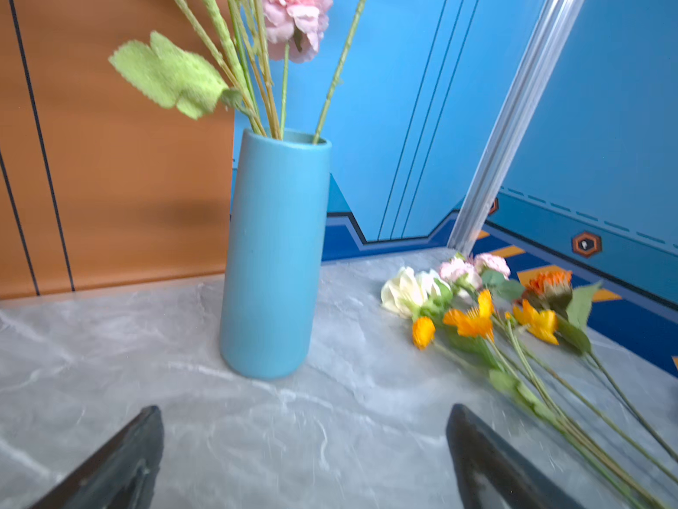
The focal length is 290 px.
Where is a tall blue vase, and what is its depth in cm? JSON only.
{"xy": [280, 196], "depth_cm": 21.7}
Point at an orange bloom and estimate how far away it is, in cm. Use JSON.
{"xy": [474, 324], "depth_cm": 34.0}
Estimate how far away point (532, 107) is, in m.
0.604
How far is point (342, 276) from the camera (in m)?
0.500
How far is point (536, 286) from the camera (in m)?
0.481
